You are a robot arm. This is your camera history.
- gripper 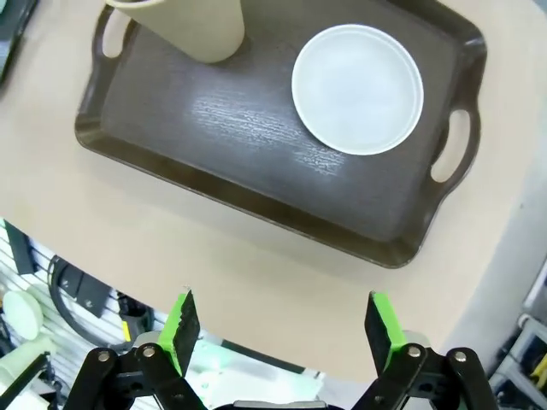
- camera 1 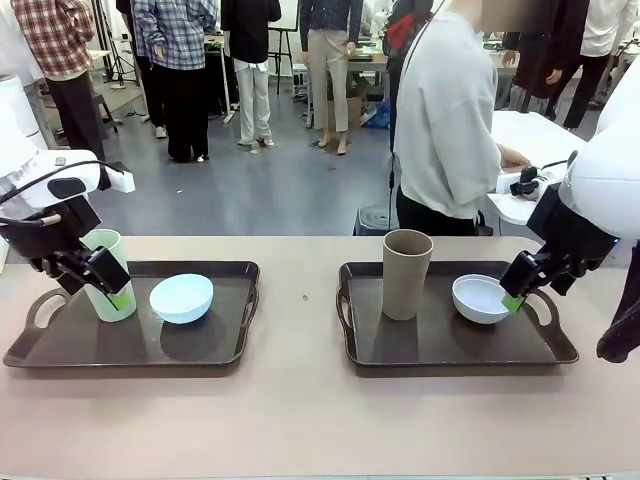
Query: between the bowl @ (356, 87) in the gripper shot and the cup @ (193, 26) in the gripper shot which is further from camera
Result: bowl
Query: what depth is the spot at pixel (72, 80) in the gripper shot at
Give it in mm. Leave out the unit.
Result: 297
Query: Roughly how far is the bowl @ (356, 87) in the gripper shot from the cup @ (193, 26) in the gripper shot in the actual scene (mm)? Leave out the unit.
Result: 166
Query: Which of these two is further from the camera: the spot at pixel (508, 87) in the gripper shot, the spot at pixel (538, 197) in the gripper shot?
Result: spot at pixel (538, 197) in the gripper shot
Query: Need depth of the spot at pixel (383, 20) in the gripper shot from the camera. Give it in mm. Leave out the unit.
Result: 272
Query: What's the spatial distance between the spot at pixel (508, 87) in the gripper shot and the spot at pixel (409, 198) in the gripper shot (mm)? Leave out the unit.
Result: 199
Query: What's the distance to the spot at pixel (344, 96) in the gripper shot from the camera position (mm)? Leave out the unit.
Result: 279
